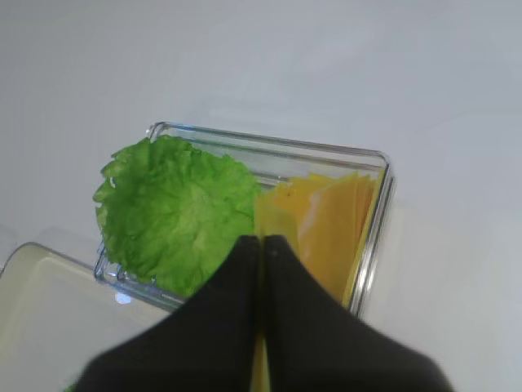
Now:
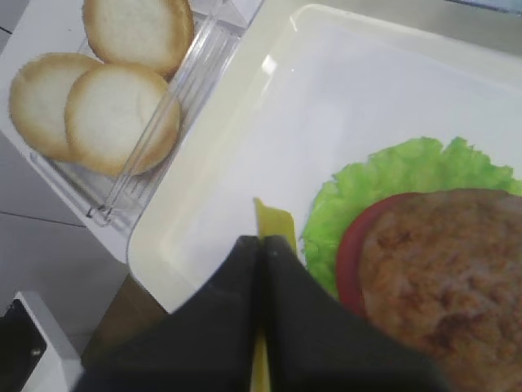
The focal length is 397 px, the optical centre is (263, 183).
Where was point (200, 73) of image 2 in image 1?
out of view
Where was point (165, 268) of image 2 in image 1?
out of view
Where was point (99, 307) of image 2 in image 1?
out of view
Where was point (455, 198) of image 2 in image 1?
out of view
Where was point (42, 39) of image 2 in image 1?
out of view
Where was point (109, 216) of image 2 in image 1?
out of view
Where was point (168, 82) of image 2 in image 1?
out of view
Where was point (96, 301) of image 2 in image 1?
out of view
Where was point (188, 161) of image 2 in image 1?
out of view
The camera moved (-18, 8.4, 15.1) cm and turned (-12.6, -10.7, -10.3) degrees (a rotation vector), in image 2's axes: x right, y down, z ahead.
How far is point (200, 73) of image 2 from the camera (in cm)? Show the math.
Match in image 1: out of view, so can't triangulate
Depth by eye ≈ 34.5 cm
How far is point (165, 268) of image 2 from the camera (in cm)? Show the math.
Match in image 1: out of view, so can't triangulate
Depth by eye ≈ 30.7 cm
